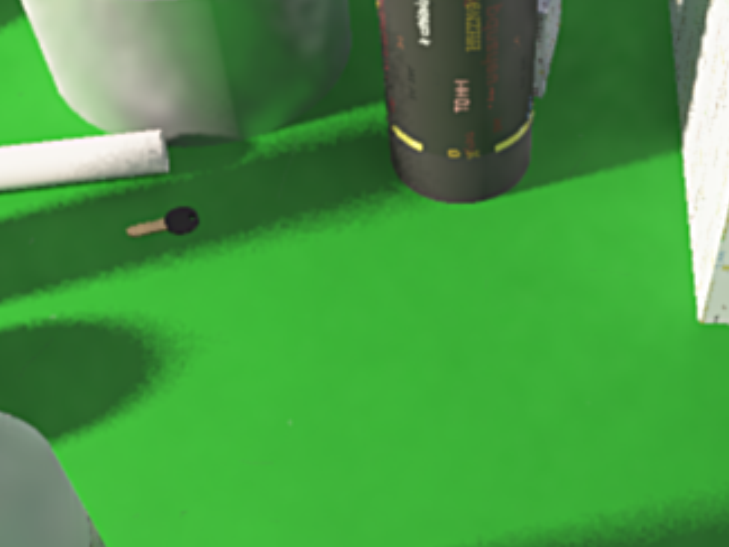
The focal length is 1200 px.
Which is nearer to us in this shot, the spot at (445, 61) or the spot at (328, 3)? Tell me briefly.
The spot at (445, 61), it seems.
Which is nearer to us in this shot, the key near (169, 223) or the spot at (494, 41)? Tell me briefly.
The spot at (494, 41), it seems.
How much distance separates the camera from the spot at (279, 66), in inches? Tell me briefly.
About 29.4 inches.
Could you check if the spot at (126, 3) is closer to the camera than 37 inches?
yes
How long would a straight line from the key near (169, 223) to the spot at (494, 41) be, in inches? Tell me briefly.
Roughly 8.8 inches in a straight line.
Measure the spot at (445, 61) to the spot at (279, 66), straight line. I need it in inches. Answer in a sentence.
They're about 5.4 inches apart.
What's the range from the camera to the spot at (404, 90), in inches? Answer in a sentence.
The depth is 26.7 inches.
